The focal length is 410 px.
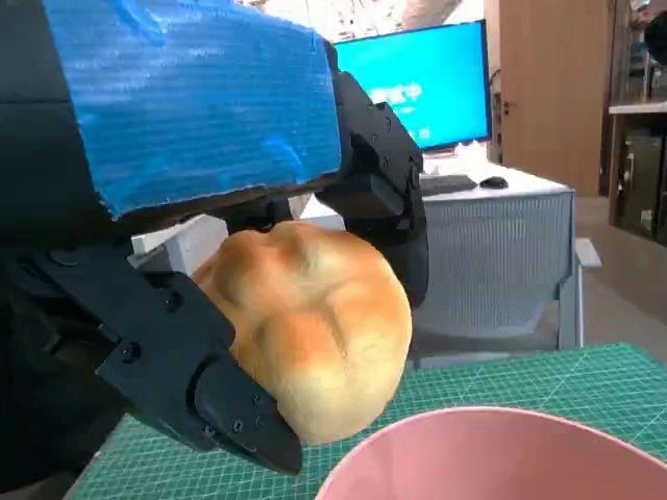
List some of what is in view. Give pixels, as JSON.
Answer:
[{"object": "bread roll", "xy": [307, 328]}]

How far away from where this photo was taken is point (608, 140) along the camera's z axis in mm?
3298

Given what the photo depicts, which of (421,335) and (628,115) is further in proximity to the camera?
(628,115)

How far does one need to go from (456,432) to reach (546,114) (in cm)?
392.5

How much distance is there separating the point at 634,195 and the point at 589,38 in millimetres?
1282

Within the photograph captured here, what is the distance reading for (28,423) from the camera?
93.5 centimetres

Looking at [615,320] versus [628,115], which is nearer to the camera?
[615,320]

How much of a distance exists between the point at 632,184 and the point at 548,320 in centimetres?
249.8

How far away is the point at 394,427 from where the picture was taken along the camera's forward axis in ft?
0.821

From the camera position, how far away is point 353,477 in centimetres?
22.7

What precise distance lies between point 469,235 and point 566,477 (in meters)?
0.759

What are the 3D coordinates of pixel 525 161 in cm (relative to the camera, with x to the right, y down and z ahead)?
(177.9, -83.2, 373.7)

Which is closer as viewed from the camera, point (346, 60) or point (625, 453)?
point (625, 453)

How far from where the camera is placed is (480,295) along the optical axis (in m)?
1.000

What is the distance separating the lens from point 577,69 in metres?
3.230

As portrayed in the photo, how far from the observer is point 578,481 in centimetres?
23.0

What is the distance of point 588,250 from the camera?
1017 millimetres

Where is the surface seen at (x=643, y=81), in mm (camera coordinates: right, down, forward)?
(2180, -1196, 2835)
